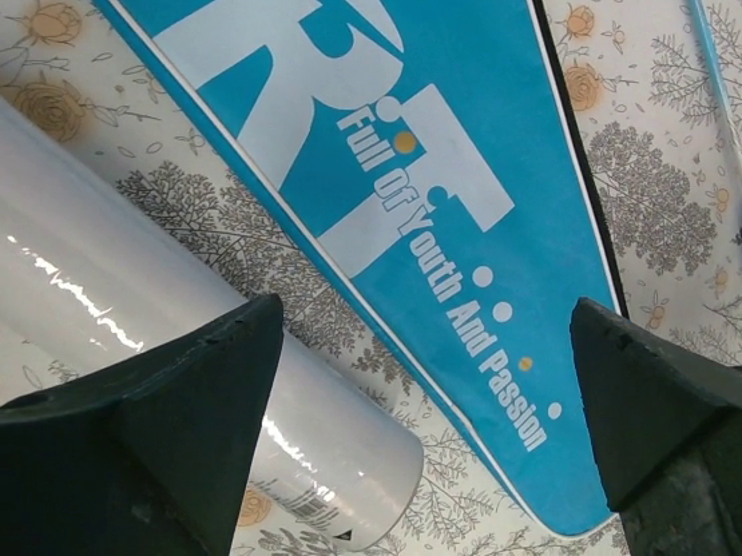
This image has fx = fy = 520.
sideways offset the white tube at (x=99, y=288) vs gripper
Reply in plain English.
For the white tube at (x=99, y=288): 0.127 m left.
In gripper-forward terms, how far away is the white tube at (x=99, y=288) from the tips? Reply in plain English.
Around 0.033 m to go.
